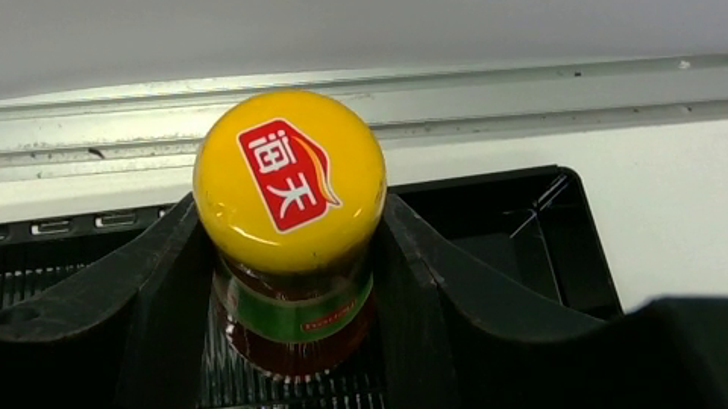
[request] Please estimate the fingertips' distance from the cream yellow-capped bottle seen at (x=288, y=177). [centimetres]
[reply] Distance is 4.8cm.
